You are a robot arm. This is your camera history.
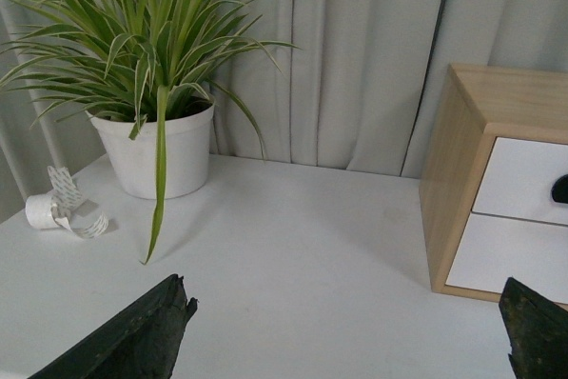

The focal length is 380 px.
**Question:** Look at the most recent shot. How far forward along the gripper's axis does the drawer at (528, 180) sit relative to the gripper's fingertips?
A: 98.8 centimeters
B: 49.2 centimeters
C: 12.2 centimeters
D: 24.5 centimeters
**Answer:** D: 24.5 centimeters

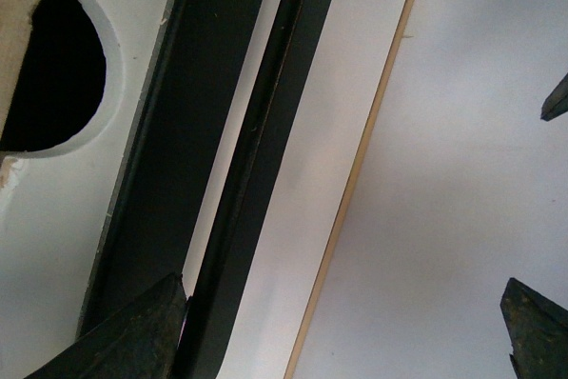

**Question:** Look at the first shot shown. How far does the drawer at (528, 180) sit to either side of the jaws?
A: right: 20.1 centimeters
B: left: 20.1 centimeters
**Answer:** A: right: 20.1 centimeters

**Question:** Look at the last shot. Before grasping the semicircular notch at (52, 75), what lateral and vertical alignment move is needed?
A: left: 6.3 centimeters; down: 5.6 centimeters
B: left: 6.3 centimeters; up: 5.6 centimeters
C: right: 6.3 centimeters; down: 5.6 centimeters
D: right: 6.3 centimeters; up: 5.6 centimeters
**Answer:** B: left: 6.3 centimeters; up: 5.6 centimeters

